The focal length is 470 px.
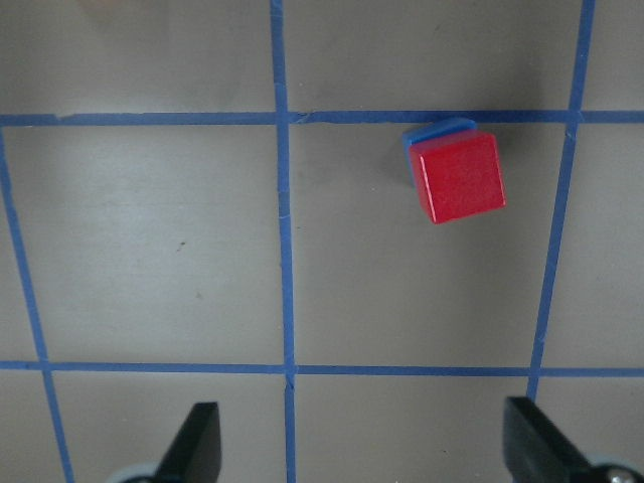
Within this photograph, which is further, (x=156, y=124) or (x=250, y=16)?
(x=156, y=124)

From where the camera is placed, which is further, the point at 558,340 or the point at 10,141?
the point at 558,340

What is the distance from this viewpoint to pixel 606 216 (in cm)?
40.7

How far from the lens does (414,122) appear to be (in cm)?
38.8

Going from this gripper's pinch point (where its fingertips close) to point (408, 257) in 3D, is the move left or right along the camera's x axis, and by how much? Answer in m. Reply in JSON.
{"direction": "right", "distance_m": 0.064}

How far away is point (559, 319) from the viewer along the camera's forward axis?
0.44m

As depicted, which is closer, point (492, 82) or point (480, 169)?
point (480, 169)

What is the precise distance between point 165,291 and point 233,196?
0.12m

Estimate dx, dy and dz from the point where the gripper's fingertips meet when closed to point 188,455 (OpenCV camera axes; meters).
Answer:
(-0.045, -0.005, -0.045)

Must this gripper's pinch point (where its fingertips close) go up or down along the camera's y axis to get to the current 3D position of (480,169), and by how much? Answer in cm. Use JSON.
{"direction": "up", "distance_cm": 10.4}

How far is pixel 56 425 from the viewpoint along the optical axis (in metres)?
0.49

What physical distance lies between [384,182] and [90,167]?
25.7cm

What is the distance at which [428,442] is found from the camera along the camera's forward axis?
0.48m

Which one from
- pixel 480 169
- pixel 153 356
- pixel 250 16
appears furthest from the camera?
pixel 153 356

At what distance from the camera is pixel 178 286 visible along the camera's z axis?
17.30 inches

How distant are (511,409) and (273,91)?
1.035 feet

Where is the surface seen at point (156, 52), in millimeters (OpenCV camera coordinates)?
(-135, -152, 377)

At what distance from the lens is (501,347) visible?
449mm

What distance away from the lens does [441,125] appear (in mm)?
361

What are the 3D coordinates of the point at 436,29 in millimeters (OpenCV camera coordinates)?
(88, -166, 366)

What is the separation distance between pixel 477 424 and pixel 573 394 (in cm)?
9.8

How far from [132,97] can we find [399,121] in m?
0.22

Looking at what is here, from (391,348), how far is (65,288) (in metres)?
0.32

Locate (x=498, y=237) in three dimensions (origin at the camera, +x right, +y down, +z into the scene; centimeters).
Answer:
(15.5, -0.3, 41.6)

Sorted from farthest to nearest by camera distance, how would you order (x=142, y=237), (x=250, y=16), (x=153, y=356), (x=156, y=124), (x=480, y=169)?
(x=153, y=356) → (x=142, y=237) → (x=156, y=124) → (x=250, y=16) → (x=480, y=169)

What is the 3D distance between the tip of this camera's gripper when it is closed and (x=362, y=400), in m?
0.33

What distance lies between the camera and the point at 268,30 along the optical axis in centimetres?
37.0
